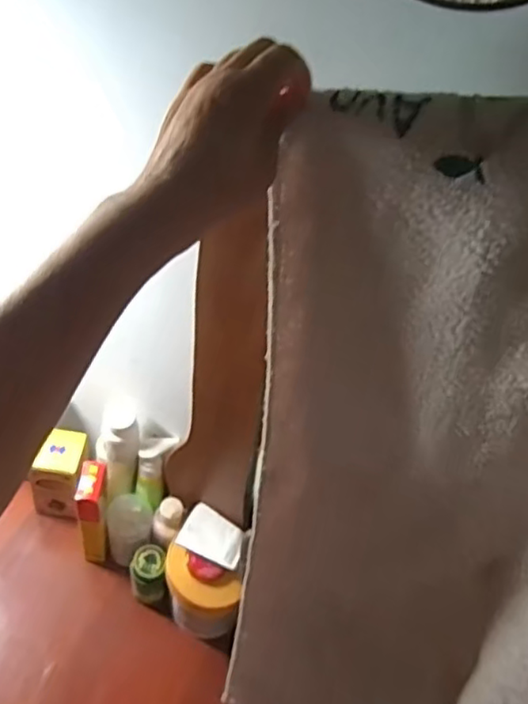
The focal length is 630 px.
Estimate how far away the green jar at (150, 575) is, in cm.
70.6
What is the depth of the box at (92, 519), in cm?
71.9
